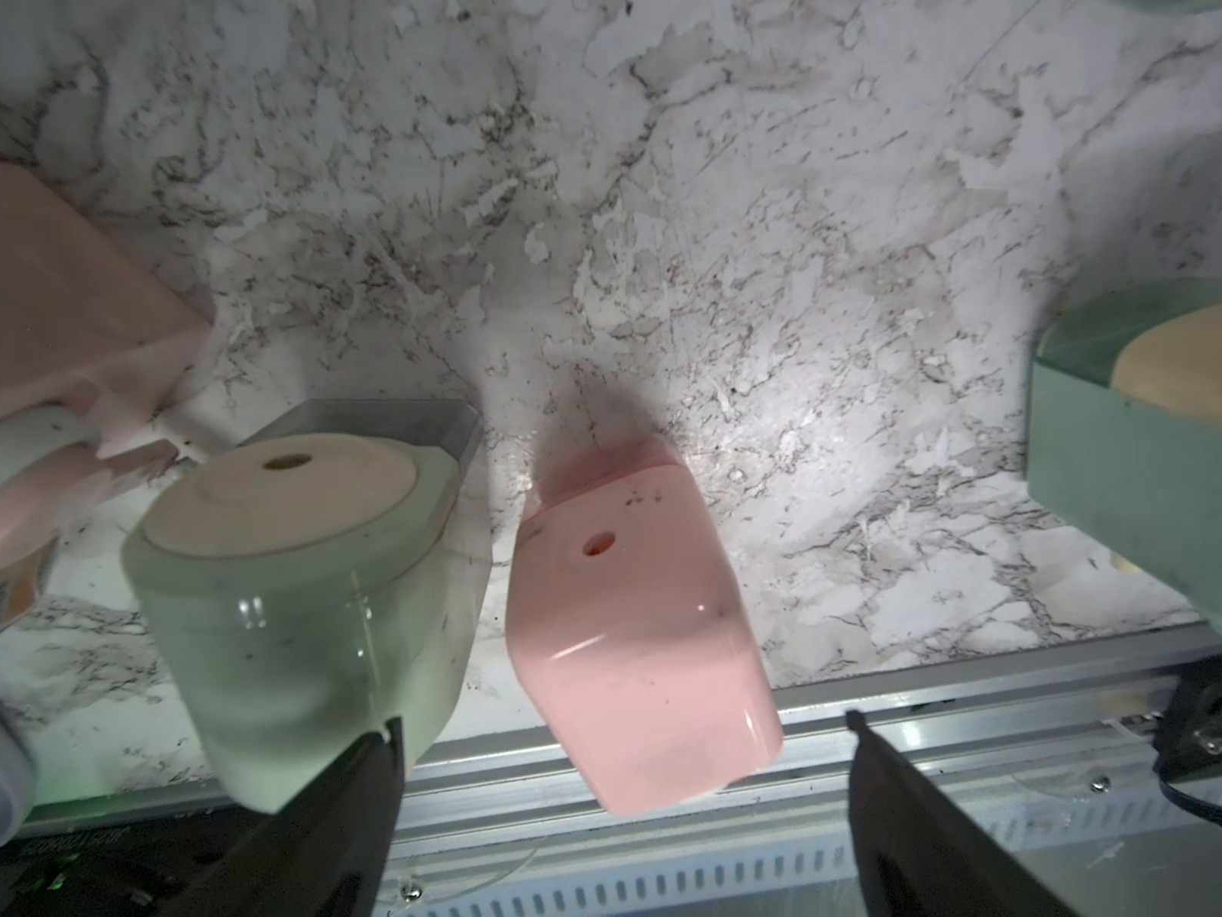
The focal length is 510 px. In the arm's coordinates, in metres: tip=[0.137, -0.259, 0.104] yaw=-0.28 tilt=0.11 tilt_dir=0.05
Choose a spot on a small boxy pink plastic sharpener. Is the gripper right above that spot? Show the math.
Small boxy pink plastic sharpener: at (632, 604)
Spot straight below the gripper: (603, 687)
Error right in the picture ≈ 0.006 m
Error up in the picture ≈ 0.019 m
Picture right, in the arm's axes = (cos(yaw), sin(yaw)) = (cos(-0.28), sin(-0.28)) = (0.961, -0.276)
Picture up, in the arm's axes = (-sin(yaw), cos(yaw)) = (0.276, 0.961)
Move = error right × picture right + error up × picture up = 0.006 × (0.961, -0.276) + 0.019 × (0.276, 0.961) = (0.011, 0.017) m
Goal = tip + move = (0.137, -0.259) + (0.011, 0.017) = (0.148, -0.242) m
Length of the move = √(0.011² + 0.017²) = 0.02025 m
Lined up (within 0.02 m)? 0.02025 ≥ 0.02, so no
